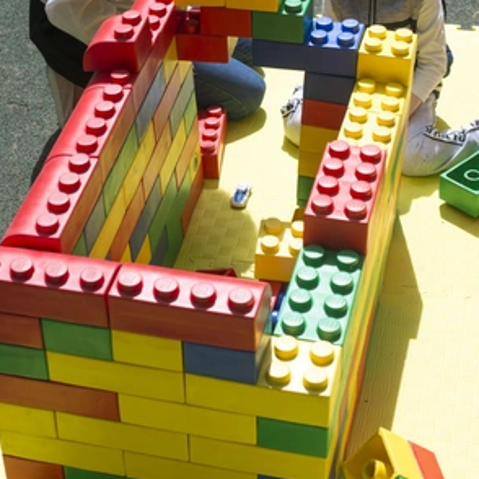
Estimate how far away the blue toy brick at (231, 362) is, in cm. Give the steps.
Endpoints: (183, 361), (265, 354)
True size ≈ 9.5 cm
Size in the image = sqrt((265 - 183)^2 + (361 - 354)^2) = 82 px
Focal length ≈ 1010 px
Distance from the camera = focal length * true size / size in the image = 1010 * 9.5 / 82 = 117.0 cm
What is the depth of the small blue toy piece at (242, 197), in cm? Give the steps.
Endpoints: (246, 184), (235, 209)
True size ≈ 5.3 cm
Size in the image = sqrt((246 - 235)^2 + (209 - 184)^2) = 27 px
Distance from the camera = focal length * true size / size in the image = 1010 * 5.3 / 27 = 198.3 cm
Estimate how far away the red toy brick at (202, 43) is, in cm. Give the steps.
Endpoints: (198, 9), (198, 62)
True size ≈ 9.1 cm
Size in the image = 62 - 9 = 53 px
Distance from the camera = focal length * true size / size in the image = 1010 * 9.1 / 53 = 173.4 cm
